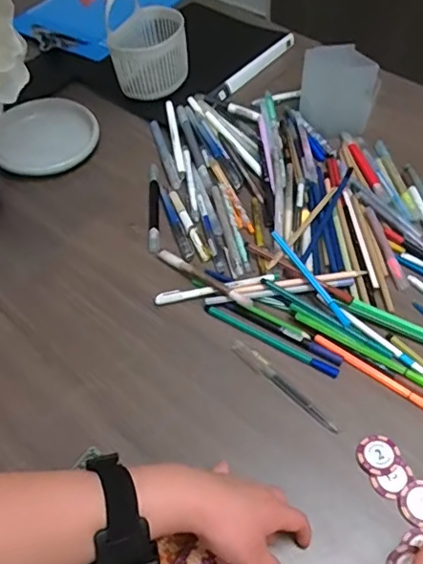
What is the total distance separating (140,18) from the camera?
0.833 metres

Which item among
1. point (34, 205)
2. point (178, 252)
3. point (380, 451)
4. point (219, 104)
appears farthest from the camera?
point (219, 104)

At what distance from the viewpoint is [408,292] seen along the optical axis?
616mm

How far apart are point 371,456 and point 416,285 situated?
0.716ft

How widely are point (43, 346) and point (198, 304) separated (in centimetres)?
17.4

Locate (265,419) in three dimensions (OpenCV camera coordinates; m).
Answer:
(0.055, 0.138, 0.535)

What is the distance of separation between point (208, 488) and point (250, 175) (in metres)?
0.466

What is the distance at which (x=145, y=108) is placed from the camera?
83.9 cm

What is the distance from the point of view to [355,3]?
1.417 m

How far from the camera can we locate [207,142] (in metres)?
0.761

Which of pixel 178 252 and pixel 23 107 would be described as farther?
pixel 23 107

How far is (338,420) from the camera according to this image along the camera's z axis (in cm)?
52.7

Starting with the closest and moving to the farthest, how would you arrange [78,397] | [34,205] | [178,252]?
[78,397] → [178,252] → [34,205]

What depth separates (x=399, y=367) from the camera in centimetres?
55.1

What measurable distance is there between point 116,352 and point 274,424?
185mm

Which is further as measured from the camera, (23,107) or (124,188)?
(23,107)

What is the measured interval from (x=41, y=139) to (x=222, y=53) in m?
0.337

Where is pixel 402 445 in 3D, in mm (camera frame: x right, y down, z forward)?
(184, 158, 506)

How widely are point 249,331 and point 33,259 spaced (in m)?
0.282

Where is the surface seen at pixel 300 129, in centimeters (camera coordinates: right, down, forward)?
(13.0, -22.3, 77.5)

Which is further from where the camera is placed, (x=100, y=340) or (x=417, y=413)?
(x=100, y=340)

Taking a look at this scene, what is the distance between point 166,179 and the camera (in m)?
0.736

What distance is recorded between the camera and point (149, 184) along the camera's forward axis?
72.6cm
